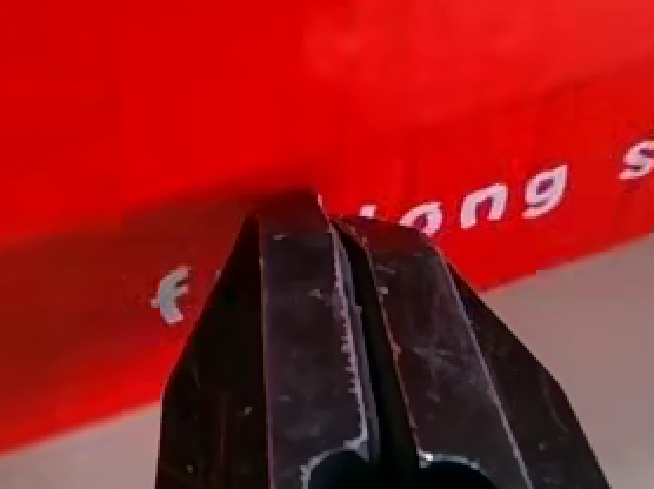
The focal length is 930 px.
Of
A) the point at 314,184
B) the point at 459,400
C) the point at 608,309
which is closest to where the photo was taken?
the point at 459,400

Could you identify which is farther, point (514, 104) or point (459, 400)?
point (514, 104)

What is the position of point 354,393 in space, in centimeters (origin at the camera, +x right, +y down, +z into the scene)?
(0.2, 1.0, 6.6)

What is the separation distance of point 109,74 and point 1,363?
43mm

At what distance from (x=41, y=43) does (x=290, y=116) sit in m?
0.03

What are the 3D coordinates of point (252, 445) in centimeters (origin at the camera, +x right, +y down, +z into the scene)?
(-0.5, 1.3, 6.3)

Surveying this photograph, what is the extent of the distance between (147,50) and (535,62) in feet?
0.14

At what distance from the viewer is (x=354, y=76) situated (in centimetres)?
8.5

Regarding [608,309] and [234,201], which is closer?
[234,201]

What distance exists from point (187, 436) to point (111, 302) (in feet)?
0.11

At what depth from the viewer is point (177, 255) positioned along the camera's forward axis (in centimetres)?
9.7

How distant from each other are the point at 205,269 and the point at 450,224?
3.2cm

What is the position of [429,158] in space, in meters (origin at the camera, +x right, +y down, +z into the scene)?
(0.011, -0.009, 0.101)

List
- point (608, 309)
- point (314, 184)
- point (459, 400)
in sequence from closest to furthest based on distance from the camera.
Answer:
1. point (459, 400)
2. point (314, 184)
3. point (608, 309)

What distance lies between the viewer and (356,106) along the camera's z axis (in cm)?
8.8

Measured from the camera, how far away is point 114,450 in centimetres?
12.2

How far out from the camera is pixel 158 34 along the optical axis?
0.07m

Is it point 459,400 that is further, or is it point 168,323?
point 168,323

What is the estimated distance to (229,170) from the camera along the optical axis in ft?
0.29

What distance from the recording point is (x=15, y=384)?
0.11 m

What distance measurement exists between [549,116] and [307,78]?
0.04 meters

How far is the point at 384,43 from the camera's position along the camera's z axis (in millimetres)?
83

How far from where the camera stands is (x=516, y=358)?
7.5 centimetres
